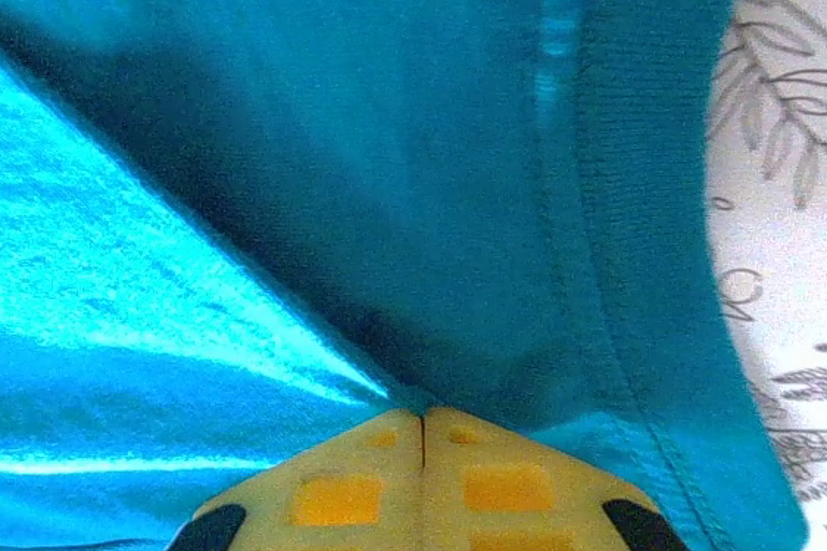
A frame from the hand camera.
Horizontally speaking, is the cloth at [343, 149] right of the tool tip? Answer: No.
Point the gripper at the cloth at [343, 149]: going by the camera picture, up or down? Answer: up
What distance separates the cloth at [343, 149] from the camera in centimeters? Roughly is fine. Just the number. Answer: 8
